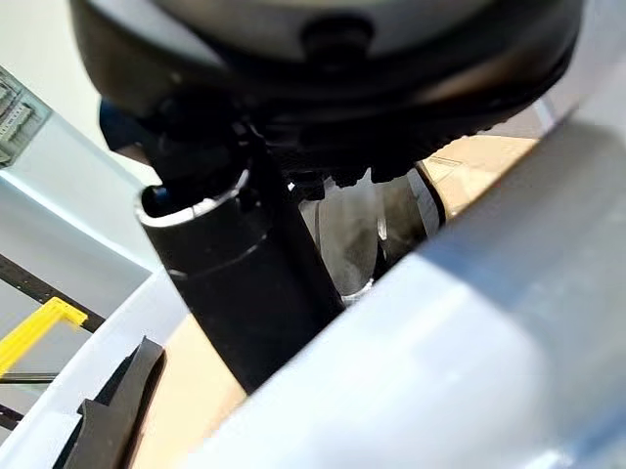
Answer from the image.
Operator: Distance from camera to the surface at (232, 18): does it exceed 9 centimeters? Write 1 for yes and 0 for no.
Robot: 0
